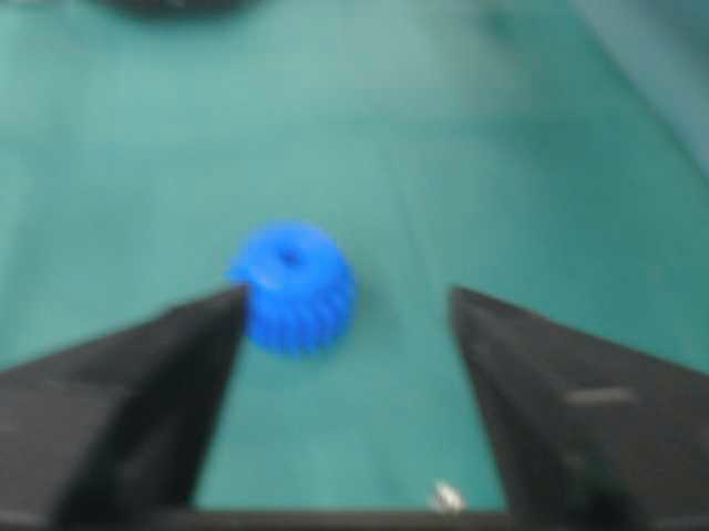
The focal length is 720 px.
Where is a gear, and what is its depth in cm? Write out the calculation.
Position in the image: (295, 288)
Edge pixels: (274, 223), (316, 353)
Apparent span = √((316 - 274)² + (353 - 223)²) = 137 px
True span ≈ 7.3 cm
Distance = focal length · true span / apparent span = 720 · 7.3 / 137 = 38.4 cm
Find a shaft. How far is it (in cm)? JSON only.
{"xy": [444, 496], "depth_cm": 32.8}
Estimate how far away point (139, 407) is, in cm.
9.3
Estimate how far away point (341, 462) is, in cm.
33.8
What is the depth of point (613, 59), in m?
0.61
